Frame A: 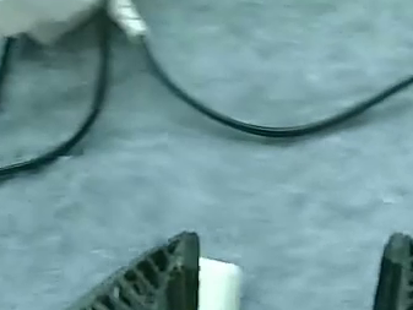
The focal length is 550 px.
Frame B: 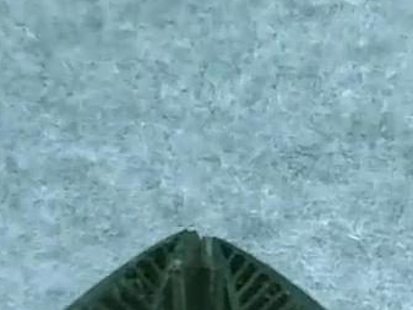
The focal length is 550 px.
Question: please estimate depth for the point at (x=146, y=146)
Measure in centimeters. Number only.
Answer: 19.0

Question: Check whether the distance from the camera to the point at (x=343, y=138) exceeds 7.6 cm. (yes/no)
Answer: yes

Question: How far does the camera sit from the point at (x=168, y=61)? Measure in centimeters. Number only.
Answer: 18.9

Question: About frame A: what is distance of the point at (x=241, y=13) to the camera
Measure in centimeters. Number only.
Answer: 23.2

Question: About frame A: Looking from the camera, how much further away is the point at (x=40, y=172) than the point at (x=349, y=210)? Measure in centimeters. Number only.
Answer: 3.5

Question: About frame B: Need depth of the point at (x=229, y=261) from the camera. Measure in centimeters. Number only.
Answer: 11.7

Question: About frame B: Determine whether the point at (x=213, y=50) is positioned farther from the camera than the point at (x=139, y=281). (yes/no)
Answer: yes

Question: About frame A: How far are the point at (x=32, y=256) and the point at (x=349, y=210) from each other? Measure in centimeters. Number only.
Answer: 11.8

